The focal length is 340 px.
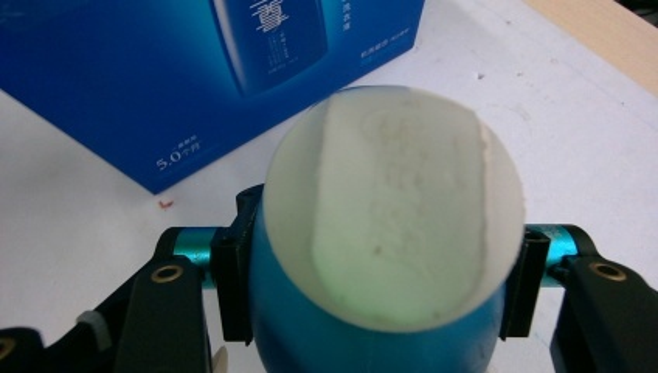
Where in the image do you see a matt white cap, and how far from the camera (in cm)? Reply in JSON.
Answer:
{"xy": [401, 213], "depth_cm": 6.4}

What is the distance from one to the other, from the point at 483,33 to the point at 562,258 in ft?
0.896

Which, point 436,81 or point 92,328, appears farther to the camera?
point 436,81

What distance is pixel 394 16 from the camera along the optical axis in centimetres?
24.2

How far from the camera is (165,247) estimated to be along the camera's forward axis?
81 millimetres

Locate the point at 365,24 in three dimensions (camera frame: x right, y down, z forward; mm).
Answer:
(25, -111, 232)

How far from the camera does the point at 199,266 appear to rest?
80mm

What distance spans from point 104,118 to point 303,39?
0.121 metres

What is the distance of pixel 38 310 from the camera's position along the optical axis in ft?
0.736

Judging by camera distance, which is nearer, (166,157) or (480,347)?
(480,347)

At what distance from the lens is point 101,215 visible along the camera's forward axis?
0.248 meters

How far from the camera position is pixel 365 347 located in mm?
62

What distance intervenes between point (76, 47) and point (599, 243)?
311mm

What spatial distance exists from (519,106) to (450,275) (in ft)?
0.822

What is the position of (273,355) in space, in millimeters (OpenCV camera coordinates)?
(-12, 37, 73)

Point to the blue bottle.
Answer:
(371, 327)

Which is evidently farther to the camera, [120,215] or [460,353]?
[120,215]

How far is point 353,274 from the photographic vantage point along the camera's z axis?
0.061 m

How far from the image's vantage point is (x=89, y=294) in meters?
0.226
